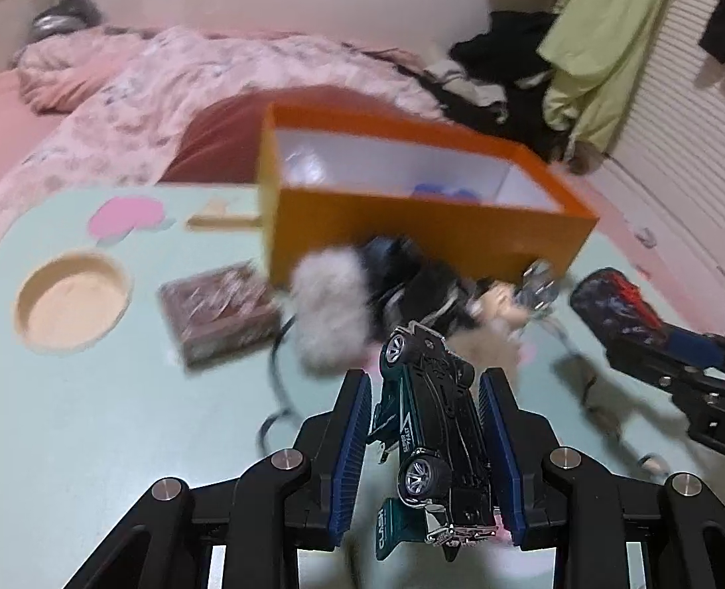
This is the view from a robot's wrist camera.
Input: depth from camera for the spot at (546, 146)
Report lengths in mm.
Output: The spot at (546, 146) sits about 1058 mm away.
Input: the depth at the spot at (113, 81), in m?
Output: It's roughly 0.564 m from the lens.
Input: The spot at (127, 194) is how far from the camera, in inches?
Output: The spot at (127, 194) sits about 10.5 in away.
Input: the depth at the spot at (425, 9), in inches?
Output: 45.3 in.
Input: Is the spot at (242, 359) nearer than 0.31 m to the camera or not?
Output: Yes
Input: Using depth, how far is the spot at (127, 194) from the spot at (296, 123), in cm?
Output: The distance is about 14.1 cm.
